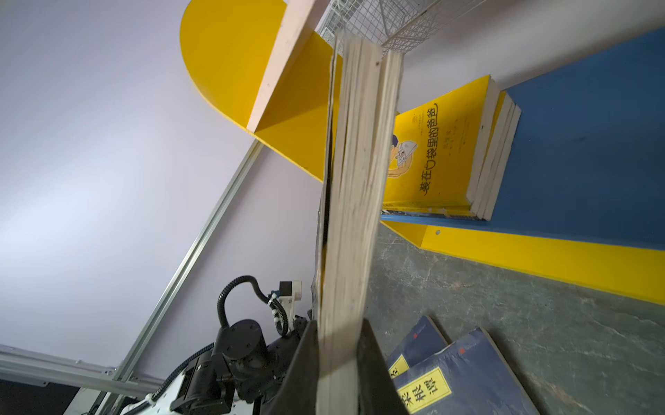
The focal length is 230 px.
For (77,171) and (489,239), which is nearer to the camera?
(489,239)

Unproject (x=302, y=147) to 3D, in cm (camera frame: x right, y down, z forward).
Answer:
(-5.5, -8.1, 38.3)

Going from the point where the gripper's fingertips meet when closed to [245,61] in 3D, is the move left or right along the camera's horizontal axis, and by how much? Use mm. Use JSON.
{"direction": "left", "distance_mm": 133}

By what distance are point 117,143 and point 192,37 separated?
17.32 inches

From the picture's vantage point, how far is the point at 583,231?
19.0 cm

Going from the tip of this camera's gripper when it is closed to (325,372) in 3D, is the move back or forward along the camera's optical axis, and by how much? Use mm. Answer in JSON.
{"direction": "back", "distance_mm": 17}

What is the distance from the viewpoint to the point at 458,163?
0.826 ft

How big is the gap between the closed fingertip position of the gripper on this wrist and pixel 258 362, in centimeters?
32.8

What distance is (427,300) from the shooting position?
0.434m

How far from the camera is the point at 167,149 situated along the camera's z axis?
0.612 meters

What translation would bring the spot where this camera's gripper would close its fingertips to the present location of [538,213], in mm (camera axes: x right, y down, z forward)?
(194, -38, 128)

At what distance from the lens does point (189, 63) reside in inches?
12.33

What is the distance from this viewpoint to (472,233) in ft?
1.349

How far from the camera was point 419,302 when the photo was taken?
0.448 m

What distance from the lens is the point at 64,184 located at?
547mm

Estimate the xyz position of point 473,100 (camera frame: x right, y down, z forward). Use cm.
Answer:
(15.4, -10.5, 26.1)

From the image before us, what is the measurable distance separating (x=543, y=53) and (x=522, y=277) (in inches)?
14.34

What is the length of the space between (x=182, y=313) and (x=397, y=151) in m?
0.714

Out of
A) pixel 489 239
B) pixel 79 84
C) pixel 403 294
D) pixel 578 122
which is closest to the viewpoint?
pixel 578 122

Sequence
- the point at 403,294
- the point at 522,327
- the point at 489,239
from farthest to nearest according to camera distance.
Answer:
the point at 403,294 → the point at 489,239 → the point at 522,327

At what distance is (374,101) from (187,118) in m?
0.709

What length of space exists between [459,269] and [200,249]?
637mm

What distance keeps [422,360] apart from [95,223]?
78.6cm

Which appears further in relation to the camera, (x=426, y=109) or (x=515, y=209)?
(x=426, y=109)

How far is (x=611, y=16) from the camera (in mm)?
320

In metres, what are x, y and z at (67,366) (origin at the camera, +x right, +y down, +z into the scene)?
(-0.661, 0.384, 0.571)

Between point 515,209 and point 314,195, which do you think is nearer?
point 515,209
